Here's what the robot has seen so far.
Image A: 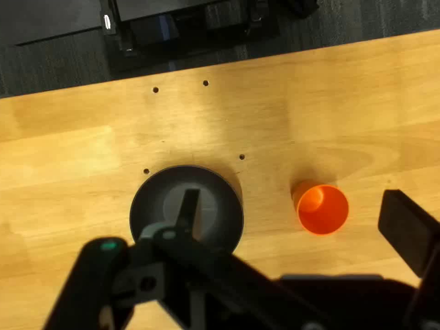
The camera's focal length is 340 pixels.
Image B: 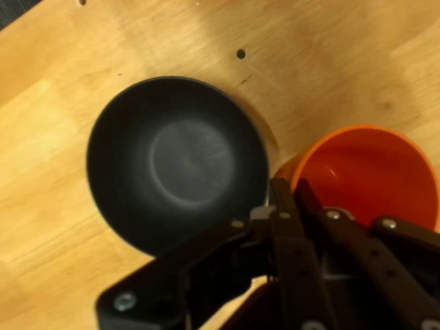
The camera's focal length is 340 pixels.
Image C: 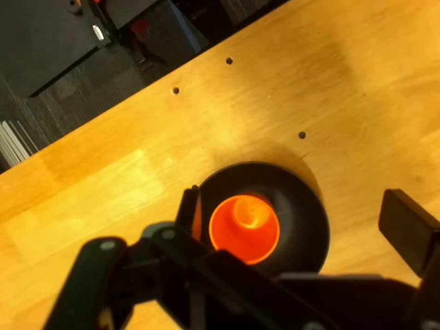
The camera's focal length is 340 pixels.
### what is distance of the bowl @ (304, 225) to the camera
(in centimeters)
43.6 centimeters

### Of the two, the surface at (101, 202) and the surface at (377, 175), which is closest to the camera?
the surface at (377, 175)

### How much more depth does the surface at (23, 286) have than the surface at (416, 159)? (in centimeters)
14.8 centimeters

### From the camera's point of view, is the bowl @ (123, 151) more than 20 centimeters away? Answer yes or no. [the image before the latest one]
yes

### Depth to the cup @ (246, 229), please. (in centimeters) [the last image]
45.5 centimeters

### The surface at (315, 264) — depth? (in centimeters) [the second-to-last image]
9.1 centimeters

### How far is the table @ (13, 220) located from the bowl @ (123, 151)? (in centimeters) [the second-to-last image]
19.8 centimeters

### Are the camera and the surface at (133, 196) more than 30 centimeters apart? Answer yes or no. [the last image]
yes

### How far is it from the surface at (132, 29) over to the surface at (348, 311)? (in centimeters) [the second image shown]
35.2 centimeters

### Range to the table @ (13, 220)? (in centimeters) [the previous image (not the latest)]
43.5 centimeters

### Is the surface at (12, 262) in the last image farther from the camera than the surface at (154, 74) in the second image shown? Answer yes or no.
yes

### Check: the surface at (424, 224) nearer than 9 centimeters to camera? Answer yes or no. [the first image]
no

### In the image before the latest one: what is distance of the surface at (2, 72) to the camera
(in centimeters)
39.6 centimeters

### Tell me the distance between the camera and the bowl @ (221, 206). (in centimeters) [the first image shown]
56.9 centimeters

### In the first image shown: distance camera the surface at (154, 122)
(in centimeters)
55.3 centimeters

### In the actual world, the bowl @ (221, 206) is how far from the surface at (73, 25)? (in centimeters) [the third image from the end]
37.4 centimeters

